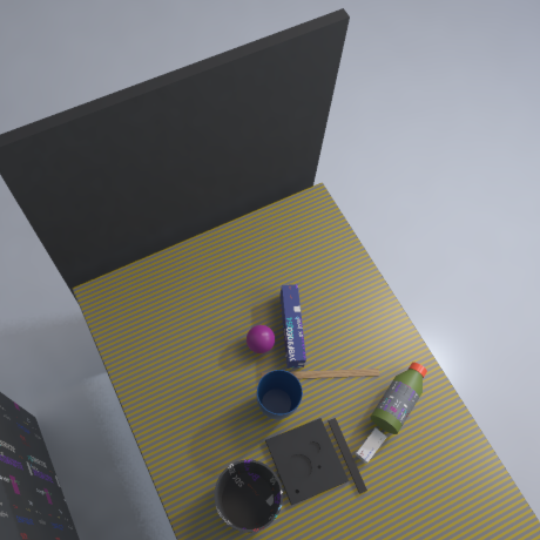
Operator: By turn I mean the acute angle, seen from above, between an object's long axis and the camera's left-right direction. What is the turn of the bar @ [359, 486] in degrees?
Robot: 68
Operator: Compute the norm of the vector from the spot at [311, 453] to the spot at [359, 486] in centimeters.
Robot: 9
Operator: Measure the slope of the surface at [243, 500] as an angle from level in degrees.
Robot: 0
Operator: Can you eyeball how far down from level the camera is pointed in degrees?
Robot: 65
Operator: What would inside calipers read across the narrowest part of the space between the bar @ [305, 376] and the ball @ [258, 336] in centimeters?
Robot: 3
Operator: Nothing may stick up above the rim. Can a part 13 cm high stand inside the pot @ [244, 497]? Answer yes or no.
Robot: no
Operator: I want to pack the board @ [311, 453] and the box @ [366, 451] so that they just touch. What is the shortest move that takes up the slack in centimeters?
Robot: 3
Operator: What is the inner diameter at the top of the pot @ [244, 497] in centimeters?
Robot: 10
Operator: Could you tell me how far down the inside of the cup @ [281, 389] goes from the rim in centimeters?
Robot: 8
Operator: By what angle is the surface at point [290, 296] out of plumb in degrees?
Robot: 90
